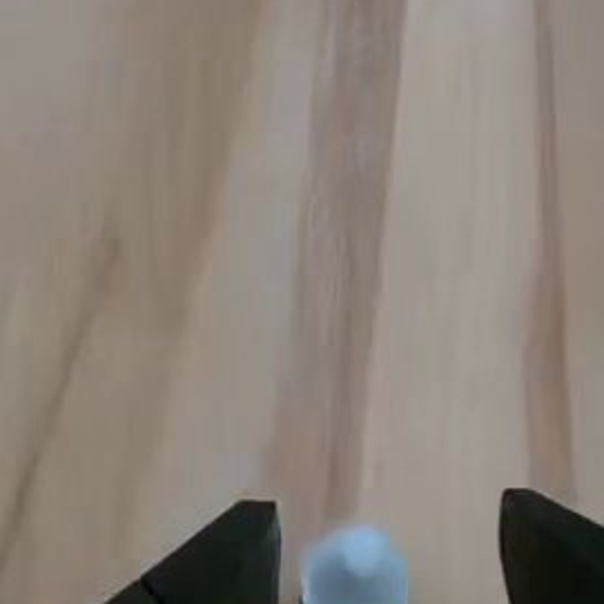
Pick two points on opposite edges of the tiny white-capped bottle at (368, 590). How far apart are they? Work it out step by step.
Actual size ≈ 1.7 cm
Opposite edges: (302, 590), (406, 590)
Size in the image = 406 − 302 = 104 px
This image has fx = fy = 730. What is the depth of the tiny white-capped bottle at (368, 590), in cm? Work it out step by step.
Distance = focal length × actual size ÷ size in the image = 730 × 1.7 ÷ 104 = 11.9 cm
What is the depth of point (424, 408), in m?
0.166
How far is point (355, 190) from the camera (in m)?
0.200
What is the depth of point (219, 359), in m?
0.170
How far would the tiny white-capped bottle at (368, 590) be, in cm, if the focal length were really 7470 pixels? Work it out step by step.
Distance = focal length × actual size ÷ size in the image = 7470 × 1.7 ÷ 104 = 122.1 cm
